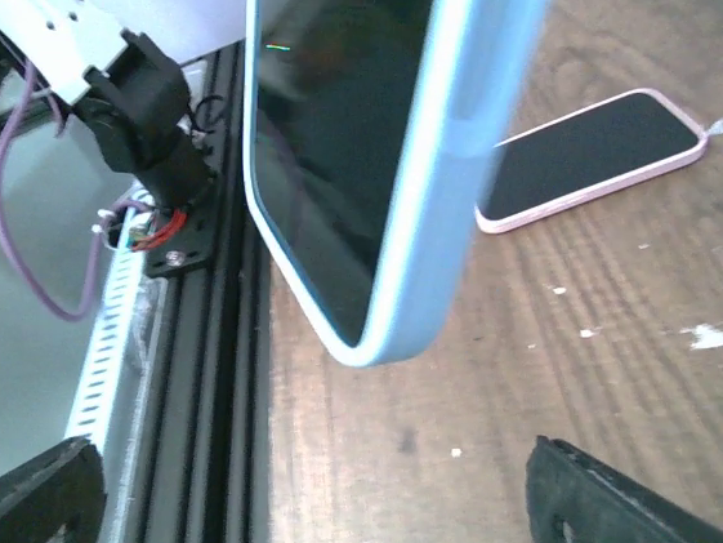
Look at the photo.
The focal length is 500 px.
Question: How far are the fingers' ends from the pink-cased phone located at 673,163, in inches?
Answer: Approximately 13.7 inches.

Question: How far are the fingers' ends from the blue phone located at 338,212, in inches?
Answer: Approximately 1.9 inches.

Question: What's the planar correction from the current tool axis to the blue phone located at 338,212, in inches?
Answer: Right 0.1 inches / up 1.9 inches.

